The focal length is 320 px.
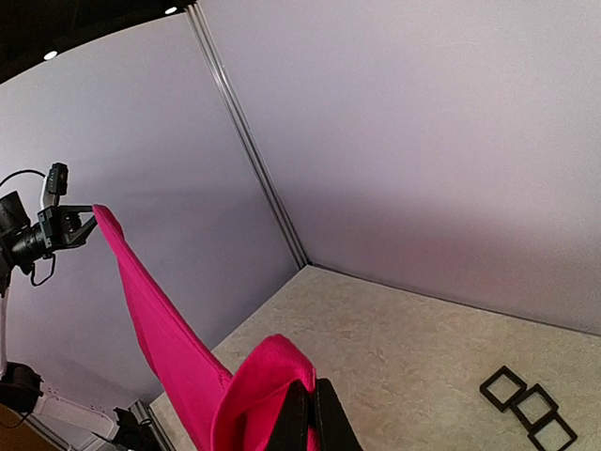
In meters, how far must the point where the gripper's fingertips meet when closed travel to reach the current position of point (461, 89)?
0.531

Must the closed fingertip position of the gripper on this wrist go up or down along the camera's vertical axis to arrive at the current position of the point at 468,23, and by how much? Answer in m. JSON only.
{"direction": "up", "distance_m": 0.365}

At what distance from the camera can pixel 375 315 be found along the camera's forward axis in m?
0.797

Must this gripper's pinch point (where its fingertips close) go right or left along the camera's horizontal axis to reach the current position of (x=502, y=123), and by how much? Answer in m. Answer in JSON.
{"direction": "right", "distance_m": 0.329}

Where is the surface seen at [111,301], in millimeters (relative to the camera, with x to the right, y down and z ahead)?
(-506, 200, 729)

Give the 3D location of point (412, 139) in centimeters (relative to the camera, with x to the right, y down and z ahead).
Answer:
(21.5, -16.7, 58.5)

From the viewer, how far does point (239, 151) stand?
0.952 m

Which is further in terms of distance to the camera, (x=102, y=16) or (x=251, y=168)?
(x=102, y=16)

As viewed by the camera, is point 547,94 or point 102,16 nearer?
point 547,94

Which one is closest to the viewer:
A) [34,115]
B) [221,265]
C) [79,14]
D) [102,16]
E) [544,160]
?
[544,160]

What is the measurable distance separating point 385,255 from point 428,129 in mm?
382

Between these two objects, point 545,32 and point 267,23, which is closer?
point 545,32

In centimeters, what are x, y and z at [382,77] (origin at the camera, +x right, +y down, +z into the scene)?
(15.2, -28.0, 55.1)

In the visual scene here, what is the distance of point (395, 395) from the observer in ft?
1.880

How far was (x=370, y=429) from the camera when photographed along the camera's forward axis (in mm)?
62

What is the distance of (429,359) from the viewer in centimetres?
61.4

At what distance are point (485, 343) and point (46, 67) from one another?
1.210m

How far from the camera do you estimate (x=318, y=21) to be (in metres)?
0.563

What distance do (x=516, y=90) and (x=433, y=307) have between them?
1.769 feet

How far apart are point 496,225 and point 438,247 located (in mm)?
164

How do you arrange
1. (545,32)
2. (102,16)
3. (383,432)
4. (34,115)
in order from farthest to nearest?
(102,16), (34,115), (383,432), (545,32)

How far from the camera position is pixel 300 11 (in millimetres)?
575

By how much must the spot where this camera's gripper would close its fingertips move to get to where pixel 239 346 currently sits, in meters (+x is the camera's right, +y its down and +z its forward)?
(-0.181, 0.295, 0.775)

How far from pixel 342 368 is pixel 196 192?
0.607 metres

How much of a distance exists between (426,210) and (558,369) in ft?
1.461

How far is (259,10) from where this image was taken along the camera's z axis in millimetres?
643

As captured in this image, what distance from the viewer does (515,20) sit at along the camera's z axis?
32.7cm
